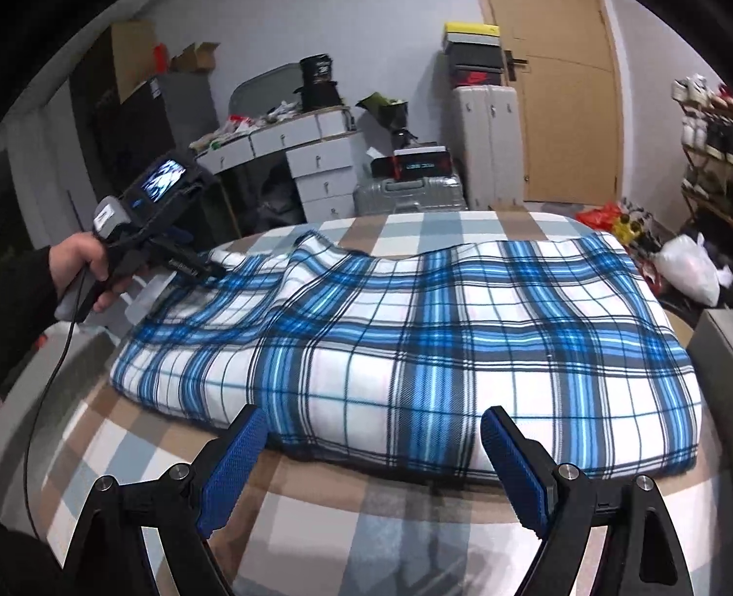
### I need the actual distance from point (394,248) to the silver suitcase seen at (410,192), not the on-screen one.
approximately 0.854 metres

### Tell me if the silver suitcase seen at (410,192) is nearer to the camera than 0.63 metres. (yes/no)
no

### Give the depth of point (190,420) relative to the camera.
approximately 0.205 metres

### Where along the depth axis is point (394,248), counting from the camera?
approximately 0.390 metres

